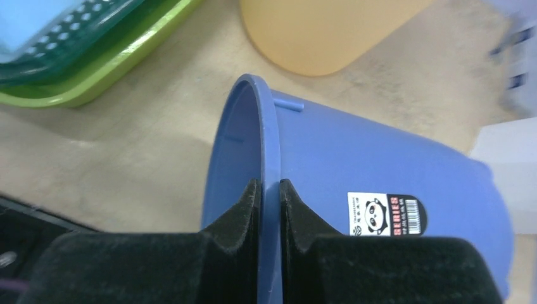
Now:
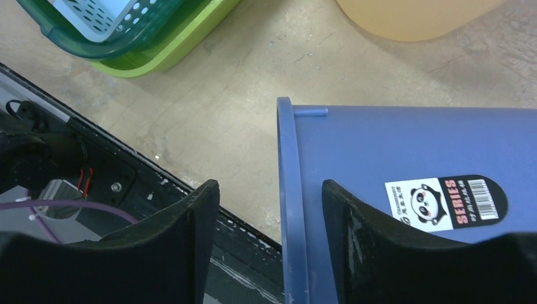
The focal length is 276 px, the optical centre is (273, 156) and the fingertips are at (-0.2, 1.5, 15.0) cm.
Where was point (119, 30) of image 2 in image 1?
[30, 53]
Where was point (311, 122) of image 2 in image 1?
[288, 115]
